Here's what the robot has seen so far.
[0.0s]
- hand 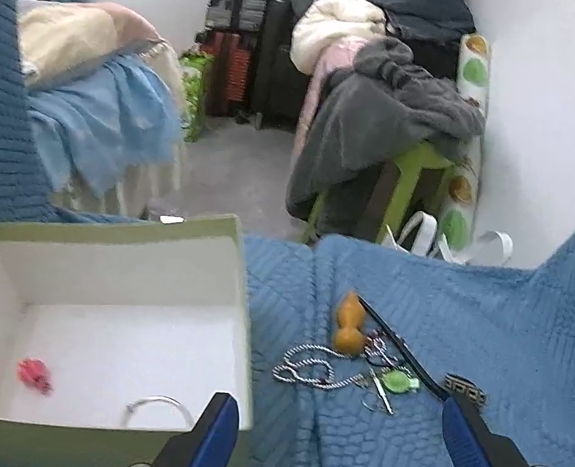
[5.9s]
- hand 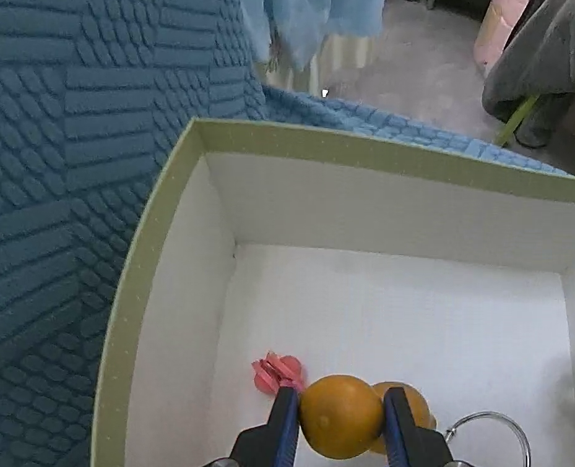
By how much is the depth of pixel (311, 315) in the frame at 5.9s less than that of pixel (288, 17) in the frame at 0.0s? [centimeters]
118.1 centimeters

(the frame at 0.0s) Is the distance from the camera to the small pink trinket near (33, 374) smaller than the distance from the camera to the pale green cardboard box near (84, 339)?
yep

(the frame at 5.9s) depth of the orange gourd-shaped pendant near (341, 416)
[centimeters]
10.0 centimeters

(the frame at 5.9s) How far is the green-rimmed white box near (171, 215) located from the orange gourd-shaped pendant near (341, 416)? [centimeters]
10.3 centimeters

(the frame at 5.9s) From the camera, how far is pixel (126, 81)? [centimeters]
17.4 centimeters

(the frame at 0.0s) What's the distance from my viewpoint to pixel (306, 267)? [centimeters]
43.4 centimeters

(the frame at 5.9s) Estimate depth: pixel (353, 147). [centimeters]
15.9 centimeters

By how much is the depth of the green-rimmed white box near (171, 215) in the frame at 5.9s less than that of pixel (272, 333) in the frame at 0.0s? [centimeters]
20.1 centimeters

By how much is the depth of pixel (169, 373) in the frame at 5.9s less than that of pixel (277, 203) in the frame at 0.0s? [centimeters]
112.6 centimeters

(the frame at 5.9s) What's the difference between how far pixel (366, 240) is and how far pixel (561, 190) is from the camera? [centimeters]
8.2 centimeters

